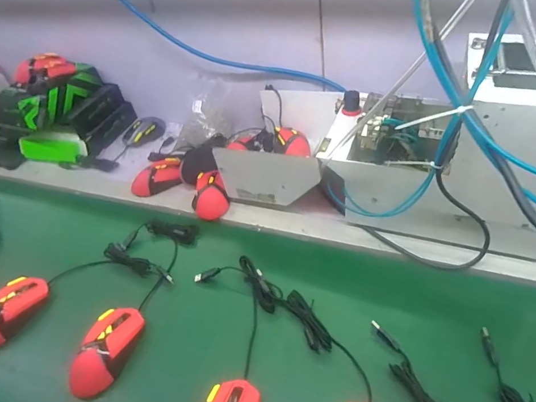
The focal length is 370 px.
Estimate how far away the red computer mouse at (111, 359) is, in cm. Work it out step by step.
Edge pixels: (129, 307), (78, 399)
Actual size ≈ 15.2 cm
Apparent size = √((129 - 78)² + (399 - 307)²) = 105 px
Distance from the camera = focal length · actual size / apparent size = 370 · 15.2 / 105 = 53.6 cm
